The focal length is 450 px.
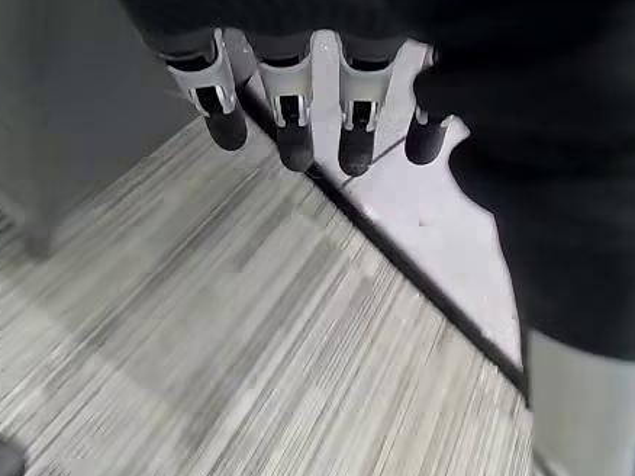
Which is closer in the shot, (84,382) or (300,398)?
(84,382)

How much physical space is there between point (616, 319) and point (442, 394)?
2.995 feet

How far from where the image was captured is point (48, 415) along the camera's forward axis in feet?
1.82

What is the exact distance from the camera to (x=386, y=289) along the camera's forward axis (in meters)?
0.92

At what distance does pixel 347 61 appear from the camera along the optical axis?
0.425 feet

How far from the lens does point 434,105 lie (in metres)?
0.07

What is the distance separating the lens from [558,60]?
0.05 m

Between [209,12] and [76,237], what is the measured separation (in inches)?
25.02

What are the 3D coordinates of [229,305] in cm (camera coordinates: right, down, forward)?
(-13.7, 10.6, 72.2)

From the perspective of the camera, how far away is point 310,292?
2.670 feet

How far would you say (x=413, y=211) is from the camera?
0.85 m

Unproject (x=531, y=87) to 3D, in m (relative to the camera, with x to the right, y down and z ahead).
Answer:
(0.027, -0.019, 0.056)

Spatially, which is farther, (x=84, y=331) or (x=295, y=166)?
(x=84, y=331)

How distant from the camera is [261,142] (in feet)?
2.87

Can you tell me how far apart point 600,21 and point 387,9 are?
0.100 feet

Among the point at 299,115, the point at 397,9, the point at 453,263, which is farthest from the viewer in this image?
the point at 453,263

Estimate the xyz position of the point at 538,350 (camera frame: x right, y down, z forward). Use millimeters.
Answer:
(38, 20, 78)

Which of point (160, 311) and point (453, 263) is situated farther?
point (453, 263)

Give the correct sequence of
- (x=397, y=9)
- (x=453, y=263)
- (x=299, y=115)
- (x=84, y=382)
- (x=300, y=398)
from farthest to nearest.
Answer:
(x=453, y=263) > (x=300, y=398) > (x=84, y=382) > (x=299, y=115) > (x=397, y=9)

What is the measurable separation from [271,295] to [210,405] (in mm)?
195

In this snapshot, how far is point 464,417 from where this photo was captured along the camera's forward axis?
91.1 cm

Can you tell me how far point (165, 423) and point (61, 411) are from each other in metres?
0.12

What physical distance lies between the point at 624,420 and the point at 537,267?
1.11 inches
